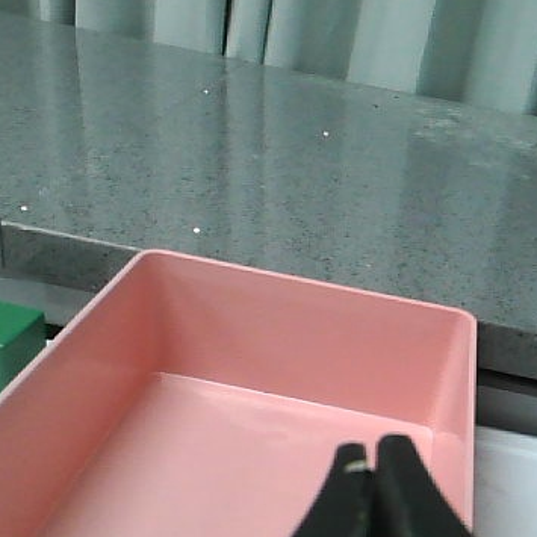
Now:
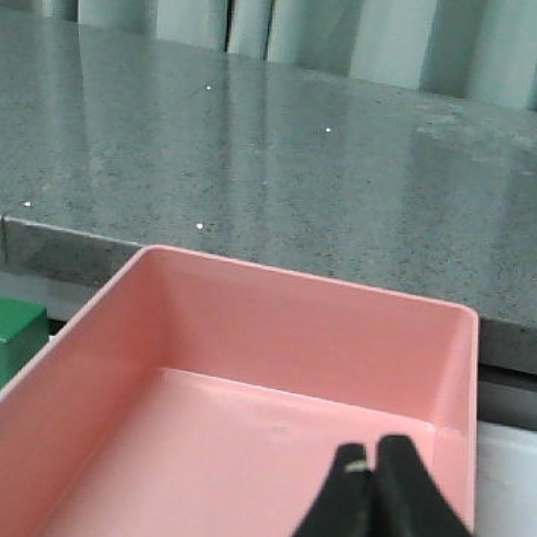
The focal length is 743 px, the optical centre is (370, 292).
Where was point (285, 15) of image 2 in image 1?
[282, 19]
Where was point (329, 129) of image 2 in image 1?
[326, 133]
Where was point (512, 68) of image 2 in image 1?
[509, 72]
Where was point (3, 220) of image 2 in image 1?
[0, 224]
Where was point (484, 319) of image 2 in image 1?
[482, 324]
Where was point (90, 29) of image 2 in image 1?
[87, 33]
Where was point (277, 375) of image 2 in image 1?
[275, 380]
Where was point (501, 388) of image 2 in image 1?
[499, 392]
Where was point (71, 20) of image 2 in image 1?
[69, 24]
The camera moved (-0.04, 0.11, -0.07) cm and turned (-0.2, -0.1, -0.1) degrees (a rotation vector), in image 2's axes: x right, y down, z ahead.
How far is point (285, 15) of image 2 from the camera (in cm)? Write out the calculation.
Match in image 1: (282, 19)
Lens distortion: small
Without the rotation = (282, 19) rotated by (0.2, 0.1, 0.1) degrees = (284, 16)
Disparity in x = 284 - 285 = -1 px, too small to triangulate
Depth: about 107.8 cm
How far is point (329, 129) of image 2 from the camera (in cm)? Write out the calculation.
Match in image 1: (326, 133)
Lens distortion: small
Without the rotation = (326, 133) rotated by (0.2, 0.1, 0.1) degrees = (328, 130)
Disparity in x = 328 - 329 = -1 px, too small to triangulate
Depth: about 86.4 cm
